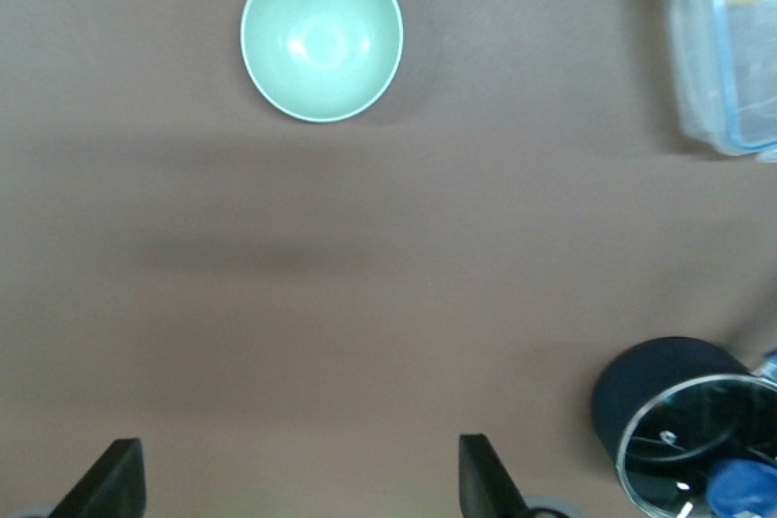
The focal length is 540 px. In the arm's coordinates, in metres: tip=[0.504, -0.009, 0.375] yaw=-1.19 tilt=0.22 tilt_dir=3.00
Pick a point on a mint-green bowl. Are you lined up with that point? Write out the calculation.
Mint-green bowl: at (322, 25)
Where the gripper would land: (366, 191)
Error right in the picture ≈ -0.041 m
Error up in the picture ≈ 0.154 m
Picture right, in the arm's axes = (cos(yaw), sin(yaw)) = (cos(-1.19), sin(-1.19)) = (0.372, -0.928)
Picture up, in the arm's axes = (-sin(yaw), cos(yaw)) = (0.928, 0.372)
Move = error right * picture right + error up * picture up = -0.041 * (0.372, -0.928) + 0.154 * (0.928, 0.372) = (0.128, 0.095) m
Goal = tip + move = (0.504, -0.009) + (0.128, 0.095) = (0.632, 0.086) m
Distance to move = sqrt(0.128^2 + 0.095^2) = 0.159 m
Lined up (within 0.02 m)? 0.159 >= 0.02, so no
